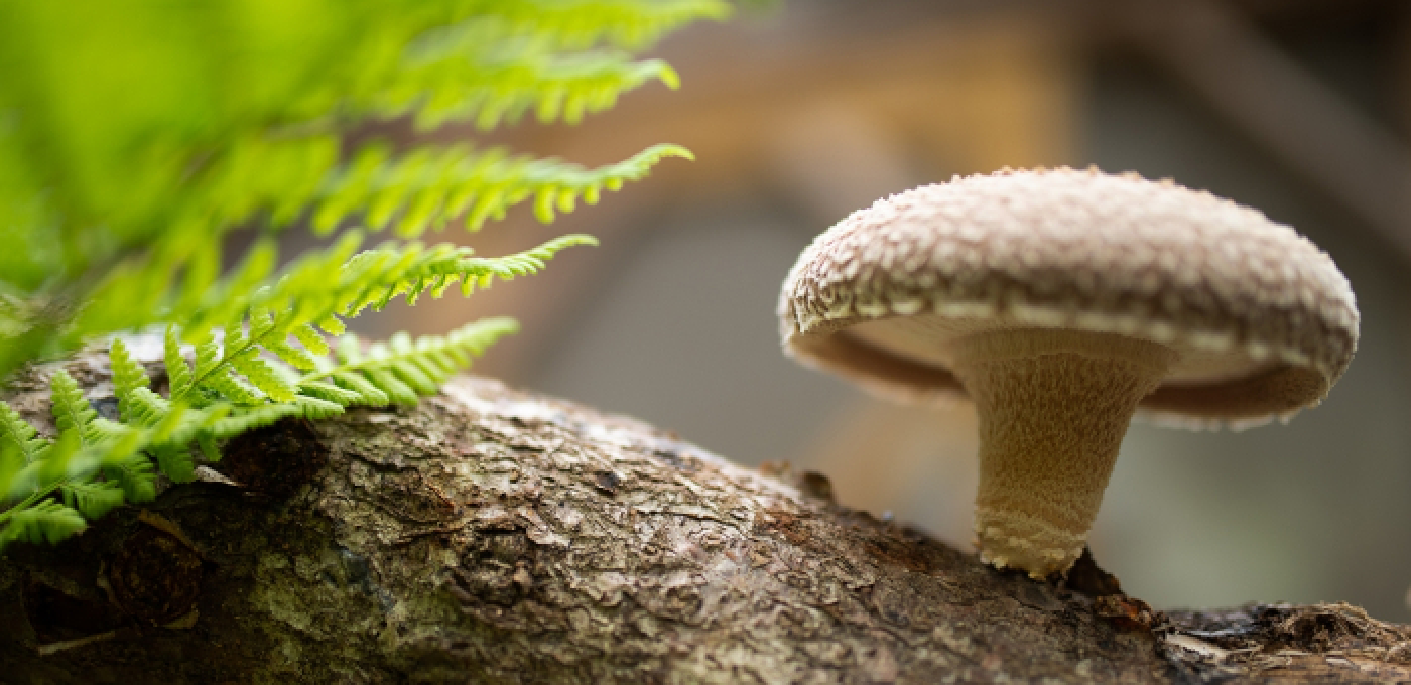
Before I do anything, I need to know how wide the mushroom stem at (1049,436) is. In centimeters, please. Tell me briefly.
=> roughly 2.0 cm
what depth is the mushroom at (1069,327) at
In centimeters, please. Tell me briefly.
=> Approximately 11.8 cm.
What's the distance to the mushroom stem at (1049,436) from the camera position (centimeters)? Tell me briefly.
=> 13.2 cm or so.
